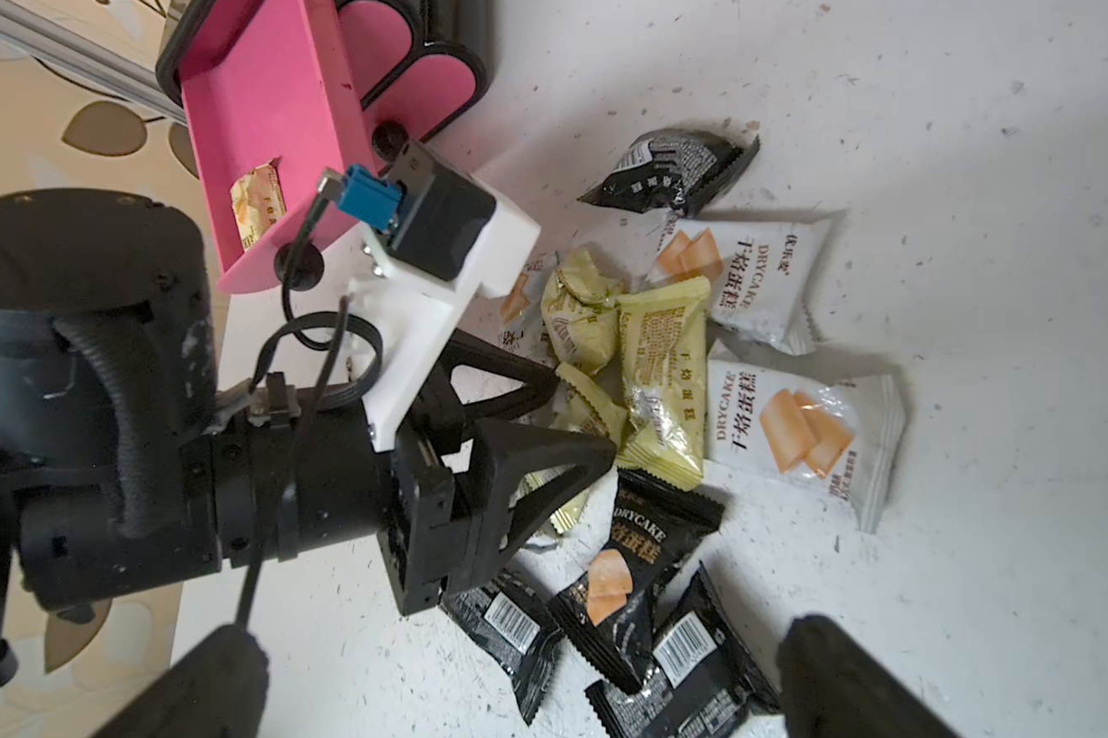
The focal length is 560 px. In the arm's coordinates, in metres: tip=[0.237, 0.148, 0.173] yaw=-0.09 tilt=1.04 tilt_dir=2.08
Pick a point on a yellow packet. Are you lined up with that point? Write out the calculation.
Yellow packet: pixel (661, 316)
Spot straight below the gripper: (829, 603)
Gap right in the image ≈ -0.041 m
Gap up in the image ≈ 0.110 m
Image right, in the arm's axes = (cos(yaw), sin(yaw)) = (cos(-0.09), sin(-0.09)) = (0.996, -0.090)
Image up, in the arm's axes = (-sin(yaw), cos(yaw)) = (0.090, 0.996)
Move = gap right × image right + gap up × image up = -0.041 × (0.996, -0.090) + 0.110 × (0.090, 0.996) = (-0.031, 0.113) m
New position = tip + move = (0.237, 0.148) + (-0.031, 0.113) = (0.206, 0.261) m
Length of the move = √((-0.031)² + 0.113²) = 0.117 m
Lined up (within 0.02 m)? 0.117 ≥ 0.02, so no
